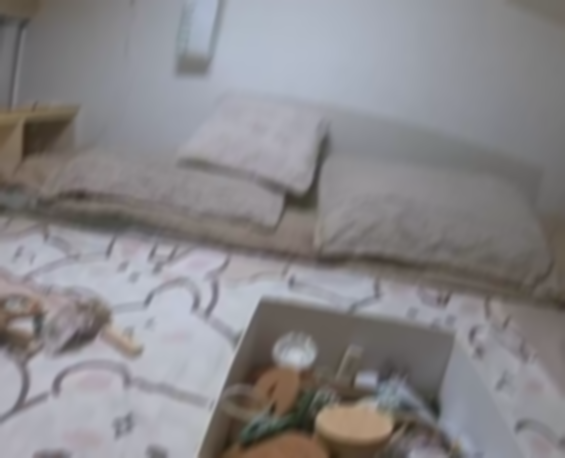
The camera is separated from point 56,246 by 89.2 cm.
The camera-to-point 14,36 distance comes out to 132.3 cm.
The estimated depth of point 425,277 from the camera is 101.9 cm.
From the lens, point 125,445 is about 36.6 cm away.
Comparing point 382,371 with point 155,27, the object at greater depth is point 155,27.
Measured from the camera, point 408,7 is 128.8 cm away.
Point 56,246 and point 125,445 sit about 66.6 cm from each other.
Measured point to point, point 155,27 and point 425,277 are 122.4 cm apart.
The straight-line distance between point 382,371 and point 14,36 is 173.3 cm.
